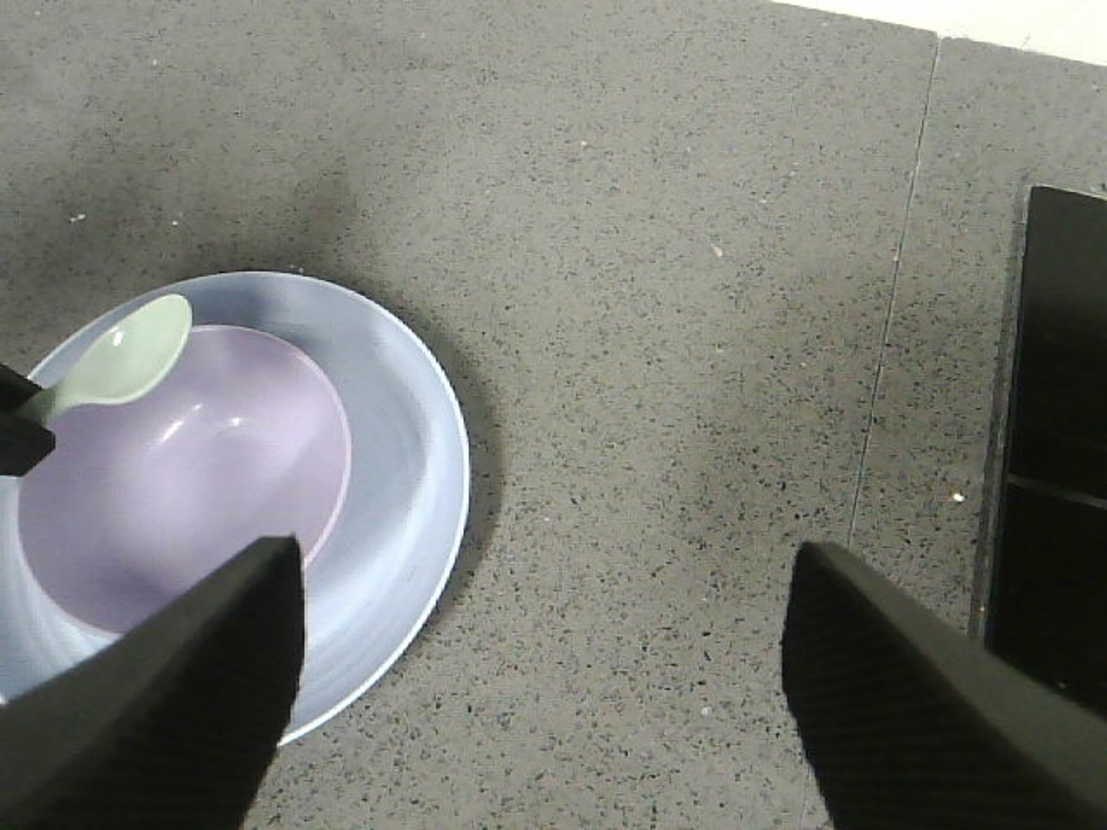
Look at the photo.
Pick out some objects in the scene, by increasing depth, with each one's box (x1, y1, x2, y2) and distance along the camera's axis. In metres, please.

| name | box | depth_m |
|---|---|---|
| light blue plate | [0, 271, 470, 742] | 0.377 |
| light purple bowl | [19, 325, 351, 633] | 0.408 |

